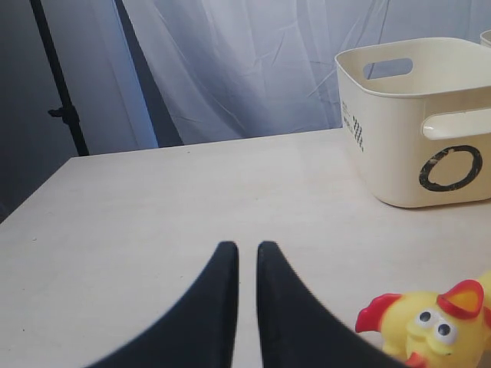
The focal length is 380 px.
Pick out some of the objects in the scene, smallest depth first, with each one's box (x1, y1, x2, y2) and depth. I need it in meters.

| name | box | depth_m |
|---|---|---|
| yellow chicken toy | [355, 271, 491, 368] | 0.226 |
| beige plastic basket | [335, 38, 491, 208] | 0.389 |
| beige plastic basket | [480, 30, 491, 48] | 0.536 |
| black metal stand | [30, 0, 89, 156] | 0.816 |

